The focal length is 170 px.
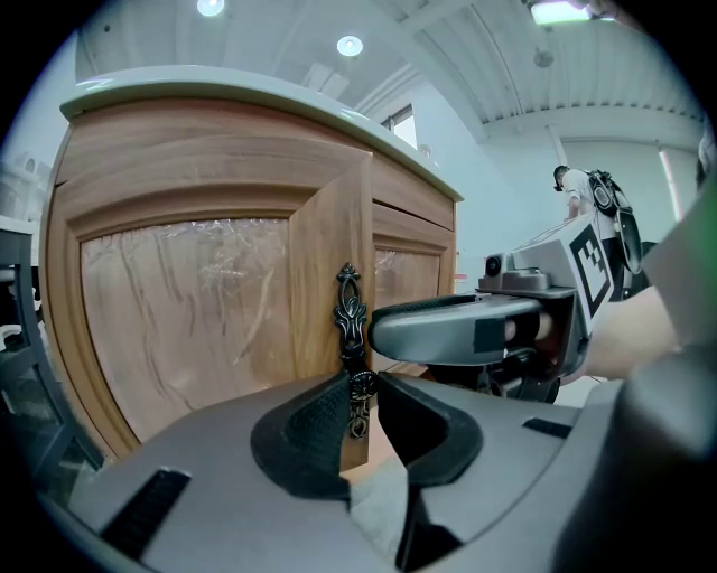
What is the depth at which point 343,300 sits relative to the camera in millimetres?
97

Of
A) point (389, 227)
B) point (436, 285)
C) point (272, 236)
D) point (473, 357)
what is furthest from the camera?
point (436, 285)

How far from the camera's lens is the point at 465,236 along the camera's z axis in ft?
7.56

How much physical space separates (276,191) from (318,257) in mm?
55

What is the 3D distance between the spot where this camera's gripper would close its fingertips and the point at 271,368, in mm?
74

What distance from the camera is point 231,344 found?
9.8 centimetres

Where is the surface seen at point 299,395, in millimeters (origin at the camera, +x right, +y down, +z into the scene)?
(-26, 44, 61)

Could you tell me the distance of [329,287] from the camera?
10.7 centimetres

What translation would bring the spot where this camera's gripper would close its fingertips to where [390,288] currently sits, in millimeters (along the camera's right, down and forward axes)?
(31, -55, 113)

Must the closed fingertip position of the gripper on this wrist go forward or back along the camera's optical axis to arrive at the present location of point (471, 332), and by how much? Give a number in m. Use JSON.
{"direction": "back", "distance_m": 0.025}

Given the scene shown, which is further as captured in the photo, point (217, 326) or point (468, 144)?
point (468, 144)

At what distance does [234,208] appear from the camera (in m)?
0.09

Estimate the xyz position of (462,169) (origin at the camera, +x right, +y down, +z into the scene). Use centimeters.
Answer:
(161.9, -192.9, 215.6)

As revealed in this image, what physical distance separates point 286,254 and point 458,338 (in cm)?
12.1

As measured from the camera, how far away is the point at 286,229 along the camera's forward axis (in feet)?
0.36

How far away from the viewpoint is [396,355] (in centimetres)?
9.7

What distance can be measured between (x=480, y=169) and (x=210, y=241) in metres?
3.21

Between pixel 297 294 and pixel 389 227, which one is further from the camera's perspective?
pixel 389 227

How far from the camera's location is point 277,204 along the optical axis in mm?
101

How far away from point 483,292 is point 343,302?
131 mm

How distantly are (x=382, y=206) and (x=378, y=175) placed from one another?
4.2 cm

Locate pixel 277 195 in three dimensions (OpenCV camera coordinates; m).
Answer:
(-0.057, -0.064, 0.099)

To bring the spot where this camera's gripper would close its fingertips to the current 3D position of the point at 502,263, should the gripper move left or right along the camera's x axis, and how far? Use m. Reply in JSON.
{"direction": "right", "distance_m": 0.113}

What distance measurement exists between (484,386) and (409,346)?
0.306 ft

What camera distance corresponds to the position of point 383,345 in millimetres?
99

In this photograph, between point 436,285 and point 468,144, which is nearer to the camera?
point 436,285

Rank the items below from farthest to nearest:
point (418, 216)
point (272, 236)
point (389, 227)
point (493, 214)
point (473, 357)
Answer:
point (493, 214) > point (418, 216) > point (389, 227) > point (272, 236) > point (473, 357)
